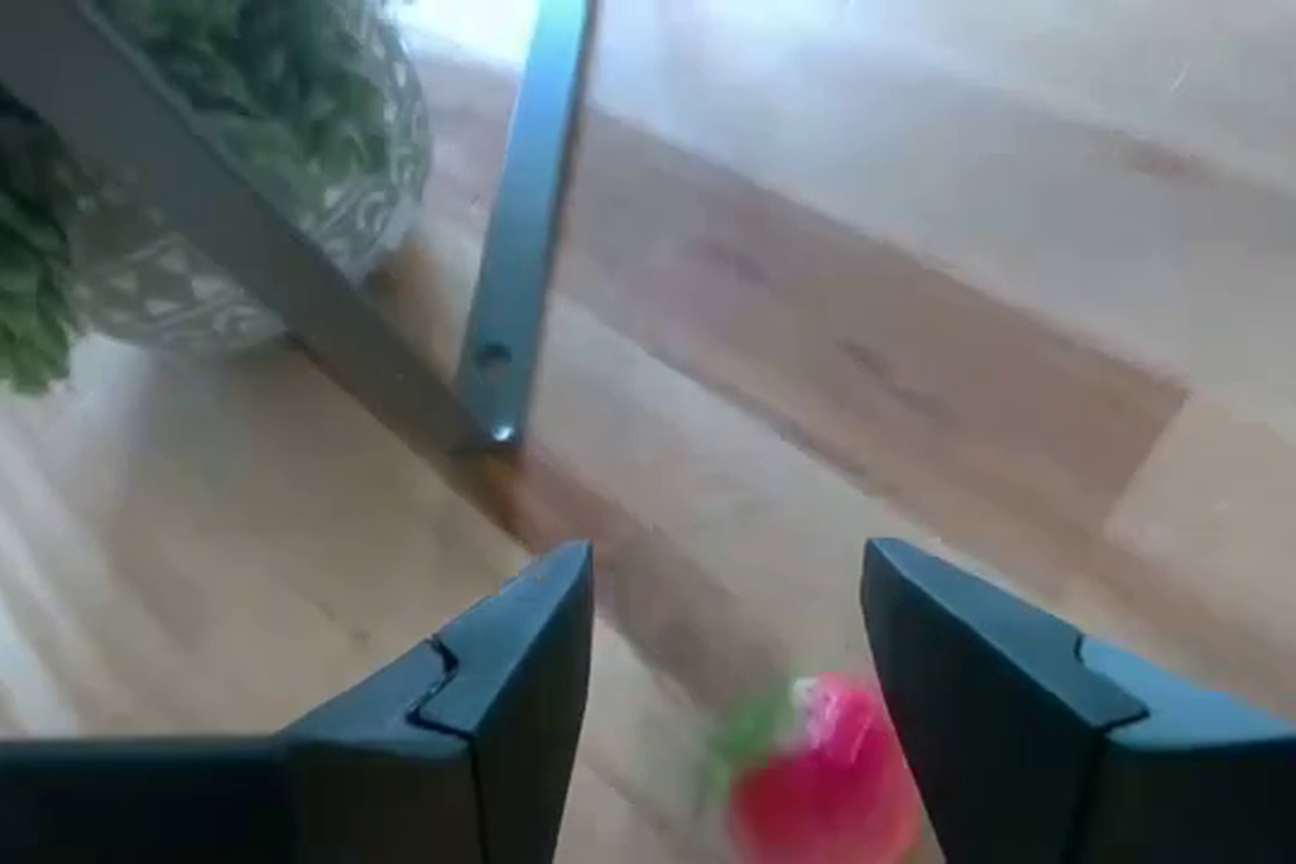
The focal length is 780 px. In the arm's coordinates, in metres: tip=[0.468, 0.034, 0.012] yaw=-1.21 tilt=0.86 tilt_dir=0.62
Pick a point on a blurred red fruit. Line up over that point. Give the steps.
Blurred red fruit: pixel (829, 774)
Spot straight below the gripper: (766, 595)
Error right in the image ≈ 0.008 m
Error up in the image ≈ -0.027 m
Image right, in the arm's axes = (cos(yaw), sin(yaw)) = (cos(-1.21), sin(-1.21)) = (0.353, -0.936)
Image up, in the arm's axes = (-sin(yaw), cos(yaw)) = (0.936, 0.353)
Move = error right * image right + error up * image up = 0.008 * (0.353, -0.936) + (-0.027) * (0.936, 0.353) = (-0.022, -0.017) m
New position = tip + move = (0.468, 0.034) + (-0.022, -0.017) = (0.446, 0.017) m
Length of the move = sqrt((-0.022)^2 + (-0.017)^2) = 0.028 m
Already lined up (within 0.02 m)? 0.028 >= 0.02, so no
